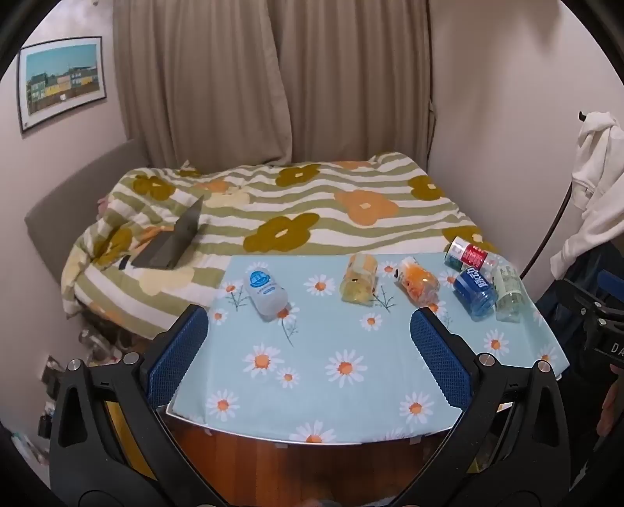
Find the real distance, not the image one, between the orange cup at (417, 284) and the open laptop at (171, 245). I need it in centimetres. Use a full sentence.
The segment joining the orange cup at (417, 284) and the open laptop at (171, 245) has a length of 77.5 cm.
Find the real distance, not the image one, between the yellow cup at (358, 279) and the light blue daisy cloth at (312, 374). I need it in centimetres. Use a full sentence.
The segment joining the yellow cup at (358, 279) and the light blue daisy cloth at (312, 374) has a length of 18.2 cm.
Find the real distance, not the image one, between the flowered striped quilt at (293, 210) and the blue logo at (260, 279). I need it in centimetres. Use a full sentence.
The segment joining the flowered striped quilt at (293, 210) and the blue logo at (260, 279) has a length of 67.0 cm.
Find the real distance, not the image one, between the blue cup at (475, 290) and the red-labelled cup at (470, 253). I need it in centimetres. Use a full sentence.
The segment joining the blue cup at (475, 290) and the red-labelled cup at (470, 253) has a length of 10.9 cm.
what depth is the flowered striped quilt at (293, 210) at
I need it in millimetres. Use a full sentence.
Measured from the camera, the flowered striped quilt at (293, 210) is 1059 mm away.
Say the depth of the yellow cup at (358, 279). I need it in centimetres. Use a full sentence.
Seen from the camera, the yellow cup at (358, 279) lies at a depth of 41.3 cm.
